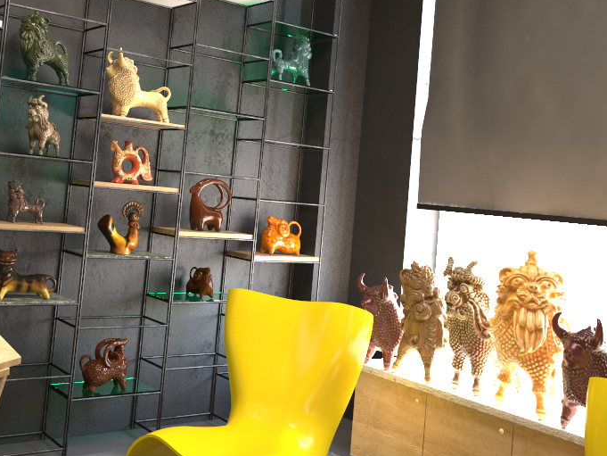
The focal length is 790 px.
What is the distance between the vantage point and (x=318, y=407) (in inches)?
129

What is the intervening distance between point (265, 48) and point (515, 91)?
1.48m

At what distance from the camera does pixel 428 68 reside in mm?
4645

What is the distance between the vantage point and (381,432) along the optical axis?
153 inches

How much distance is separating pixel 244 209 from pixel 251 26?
1073 millimetres

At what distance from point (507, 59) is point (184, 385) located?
249cm

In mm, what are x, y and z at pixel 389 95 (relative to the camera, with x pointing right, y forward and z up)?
(524, 4757, 798)

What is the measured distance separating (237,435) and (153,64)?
204 centimetres

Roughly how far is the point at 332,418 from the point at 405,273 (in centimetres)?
78

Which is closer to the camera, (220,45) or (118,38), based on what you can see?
(118,38)

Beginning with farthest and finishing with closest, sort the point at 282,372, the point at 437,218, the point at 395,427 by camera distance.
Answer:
the point at 437,218 > the point at 395,427 > the point at 282,372

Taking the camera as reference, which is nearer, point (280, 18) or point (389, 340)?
point (389, 340)

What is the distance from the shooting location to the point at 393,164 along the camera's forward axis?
15.5 ft

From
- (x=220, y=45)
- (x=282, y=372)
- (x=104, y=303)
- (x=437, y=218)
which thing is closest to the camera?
(x=282, y=372)

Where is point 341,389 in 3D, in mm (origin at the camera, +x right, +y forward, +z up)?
(152, 3319, -649)

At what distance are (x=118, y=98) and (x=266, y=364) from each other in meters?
1.50

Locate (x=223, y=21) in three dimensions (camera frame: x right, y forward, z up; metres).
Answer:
(-0.46, 4.43, 1.18)

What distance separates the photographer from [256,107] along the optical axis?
4.63 metres

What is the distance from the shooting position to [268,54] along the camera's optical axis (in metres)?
4.65

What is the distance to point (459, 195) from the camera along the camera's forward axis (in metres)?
4.35

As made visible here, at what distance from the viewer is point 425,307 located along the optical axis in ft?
12.0

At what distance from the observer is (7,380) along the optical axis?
11.7ft

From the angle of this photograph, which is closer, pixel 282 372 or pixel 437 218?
pixel 282 372
